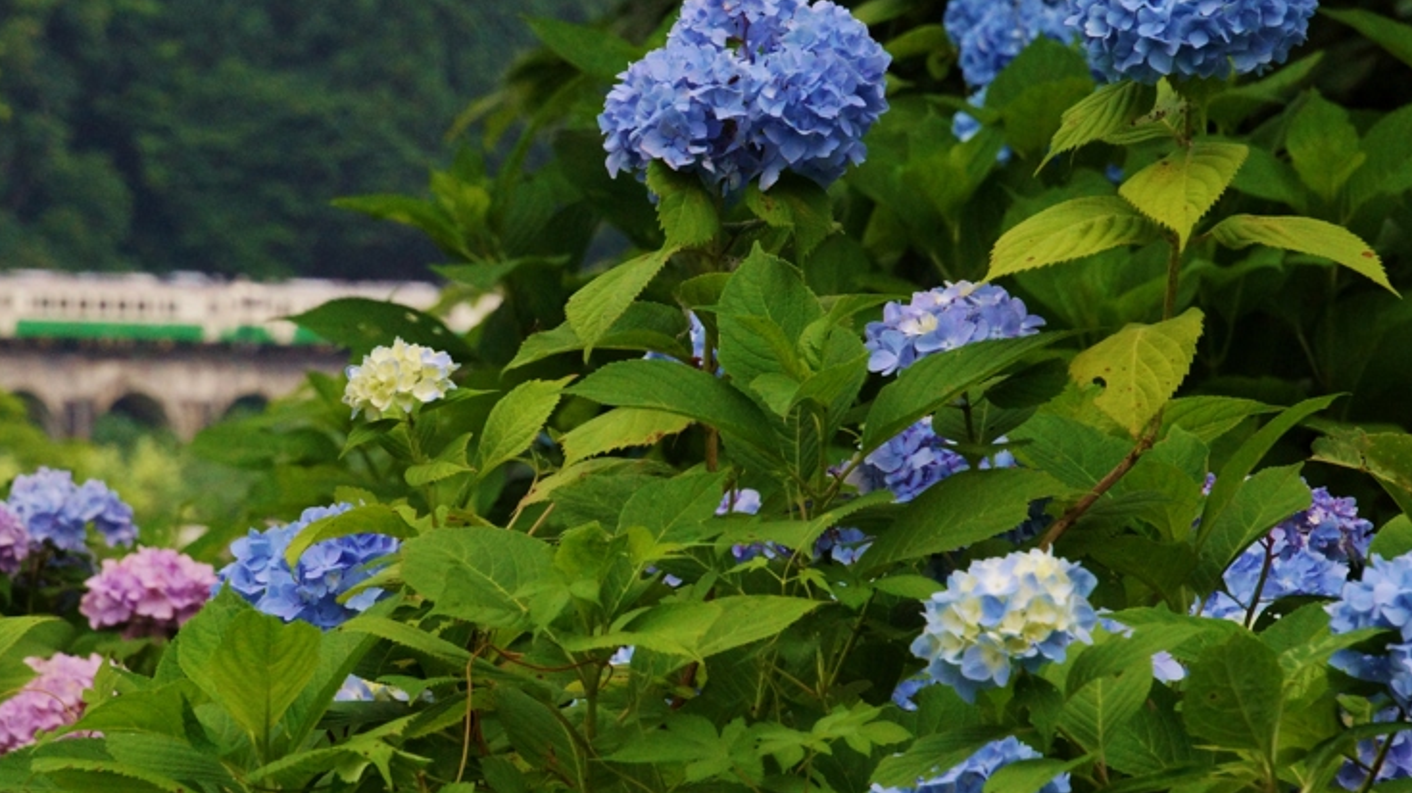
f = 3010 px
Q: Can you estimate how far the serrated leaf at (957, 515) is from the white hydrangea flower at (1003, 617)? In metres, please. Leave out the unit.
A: 0.19
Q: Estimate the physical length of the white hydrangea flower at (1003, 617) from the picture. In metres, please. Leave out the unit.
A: 0.10
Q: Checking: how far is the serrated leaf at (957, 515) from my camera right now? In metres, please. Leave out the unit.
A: 1.80
